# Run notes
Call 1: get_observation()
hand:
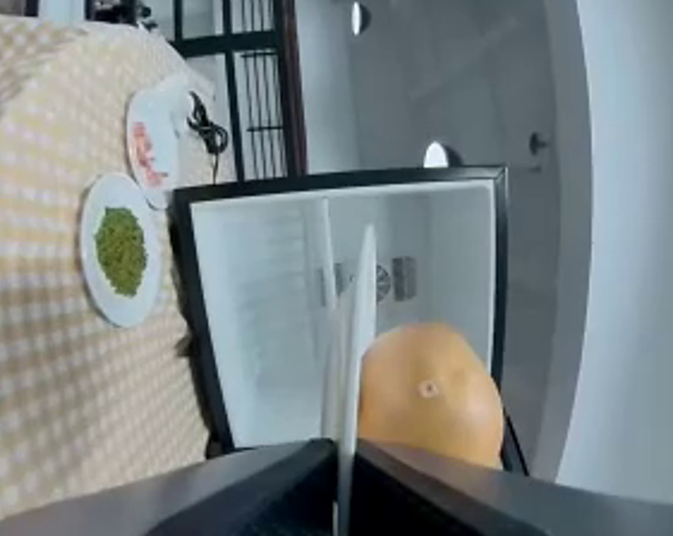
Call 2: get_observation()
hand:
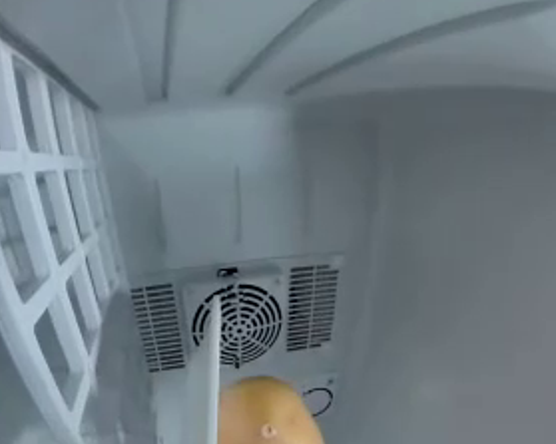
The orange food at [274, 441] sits 0.10 m from the camera.
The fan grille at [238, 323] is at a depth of 0.25 m.
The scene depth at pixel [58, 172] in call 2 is 0.09 m.
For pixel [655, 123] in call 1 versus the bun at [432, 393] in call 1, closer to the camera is the bun at [432, 393] in call 1.
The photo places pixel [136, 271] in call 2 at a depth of 0.22 m.
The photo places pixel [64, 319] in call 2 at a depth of 0.07 m.
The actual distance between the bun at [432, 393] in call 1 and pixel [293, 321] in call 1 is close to 0.48 m.
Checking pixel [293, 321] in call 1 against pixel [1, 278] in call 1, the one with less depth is pixel [1, 278] in call 1.
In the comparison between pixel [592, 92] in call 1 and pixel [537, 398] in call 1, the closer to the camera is pixel [592, 92] in call 1.
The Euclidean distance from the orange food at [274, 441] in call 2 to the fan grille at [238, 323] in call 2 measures 0.15 m.
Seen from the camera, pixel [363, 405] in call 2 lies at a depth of 0.28 m.
